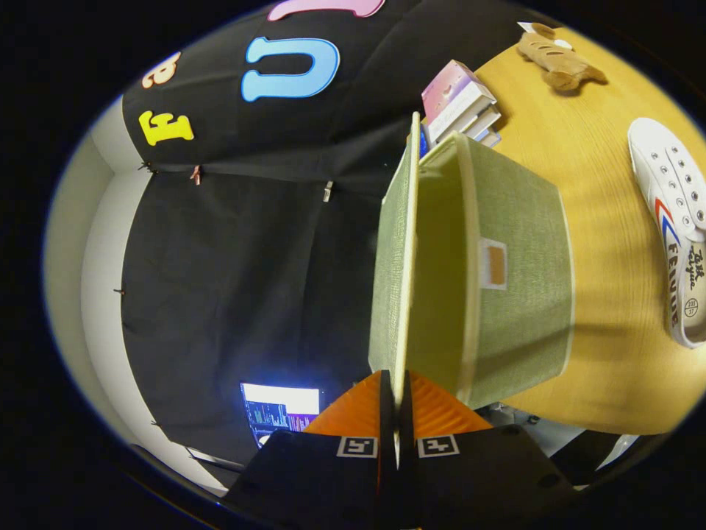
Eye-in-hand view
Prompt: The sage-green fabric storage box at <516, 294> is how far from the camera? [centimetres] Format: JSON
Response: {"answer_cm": 16.8}

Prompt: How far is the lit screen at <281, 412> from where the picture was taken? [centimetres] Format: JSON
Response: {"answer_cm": 80.4}

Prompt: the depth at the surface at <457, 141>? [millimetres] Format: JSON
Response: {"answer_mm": 183}

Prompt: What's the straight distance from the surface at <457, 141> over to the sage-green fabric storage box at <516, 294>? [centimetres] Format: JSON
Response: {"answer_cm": 16.9}

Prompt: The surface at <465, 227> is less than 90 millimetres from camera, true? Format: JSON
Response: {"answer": false}

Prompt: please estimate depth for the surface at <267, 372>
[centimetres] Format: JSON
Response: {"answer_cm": 92.2}

